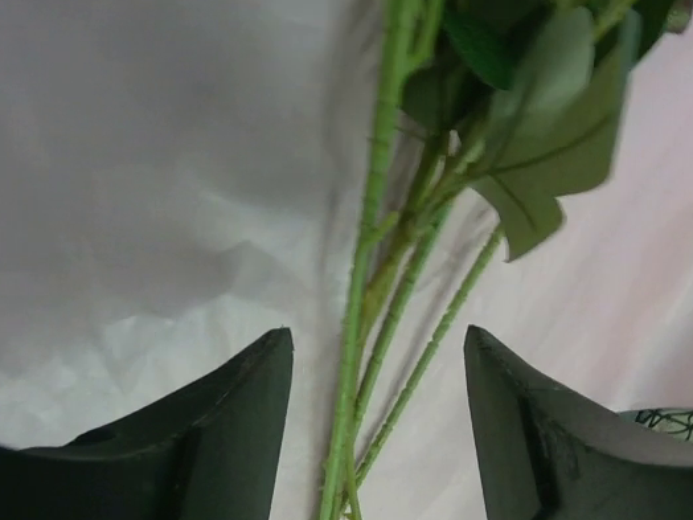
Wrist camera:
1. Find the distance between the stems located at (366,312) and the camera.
About 19.5 centimeters.
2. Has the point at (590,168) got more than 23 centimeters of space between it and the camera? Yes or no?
No.
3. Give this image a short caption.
Gripper above green plant stems
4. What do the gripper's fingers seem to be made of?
Dark plastic or rubber
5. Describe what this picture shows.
Two dark gripper fingers are open around several long green stems with leaves, which lie on a pale, wrinkled surface.
